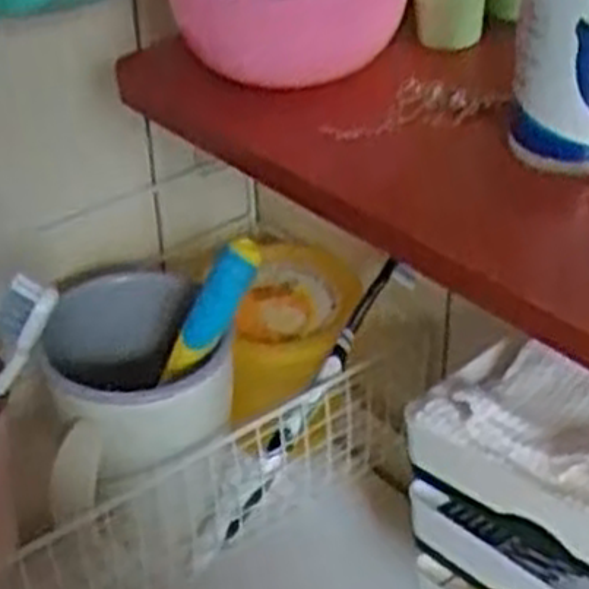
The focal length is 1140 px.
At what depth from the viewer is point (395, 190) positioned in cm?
37.9

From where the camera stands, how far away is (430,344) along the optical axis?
0.513m

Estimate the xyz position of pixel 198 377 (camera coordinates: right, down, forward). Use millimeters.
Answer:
(-38, 33, 448)

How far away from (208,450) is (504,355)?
128 mm

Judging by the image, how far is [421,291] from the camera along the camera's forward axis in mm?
489

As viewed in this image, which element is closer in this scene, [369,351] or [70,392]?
[70,392]

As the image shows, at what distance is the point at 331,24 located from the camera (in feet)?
1.174

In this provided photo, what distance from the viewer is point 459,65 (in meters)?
0.405

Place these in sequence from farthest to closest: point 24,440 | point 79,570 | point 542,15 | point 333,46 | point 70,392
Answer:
point 24,440, point 79,570, point 70,392, point 333,46, point 542,15

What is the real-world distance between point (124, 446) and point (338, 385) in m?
0.098

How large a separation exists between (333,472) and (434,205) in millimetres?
185

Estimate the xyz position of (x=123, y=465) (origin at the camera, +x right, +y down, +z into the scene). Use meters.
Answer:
(-0.070, 0.070, 0.459)

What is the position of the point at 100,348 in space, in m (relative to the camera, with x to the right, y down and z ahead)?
(-0.086, 0.024, 0.504)

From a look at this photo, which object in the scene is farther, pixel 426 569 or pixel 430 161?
pixel 426 569

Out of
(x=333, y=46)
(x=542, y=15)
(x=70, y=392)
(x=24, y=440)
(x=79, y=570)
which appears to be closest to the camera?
(x=542, y=15)

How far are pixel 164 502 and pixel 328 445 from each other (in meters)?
0.080

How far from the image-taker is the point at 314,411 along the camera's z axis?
1.618 ft

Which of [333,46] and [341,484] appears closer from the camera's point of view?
[333,46]

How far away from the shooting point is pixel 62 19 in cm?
42.8

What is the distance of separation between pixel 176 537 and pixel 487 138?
0.231 metres

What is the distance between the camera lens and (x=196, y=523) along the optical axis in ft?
1.614

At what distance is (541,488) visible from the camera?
1.248 ft

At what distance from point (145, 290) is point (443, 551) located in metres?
0.168
